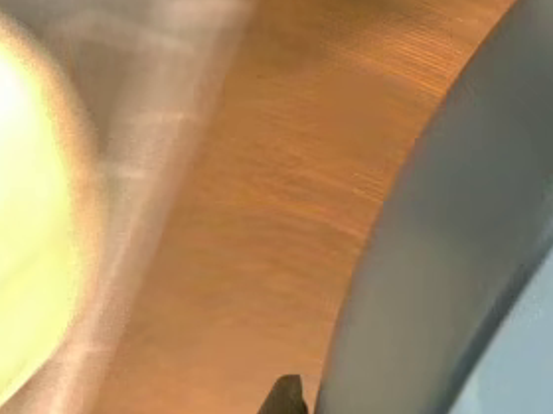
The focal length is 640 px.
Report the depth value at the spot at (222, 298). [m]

Approx. 0.349 m.

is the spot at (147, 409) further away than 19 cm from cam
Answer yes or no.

Yes.

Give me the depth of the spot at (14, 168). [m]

Approx. 0.330 m.

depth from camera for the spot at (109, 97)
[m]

Approx. 0.349 m.

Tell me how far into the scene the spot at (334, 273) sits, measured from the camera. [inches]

Approx. 13.9 in.

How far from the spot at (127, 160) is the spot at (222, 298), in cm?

Approx. 9.0 cm.

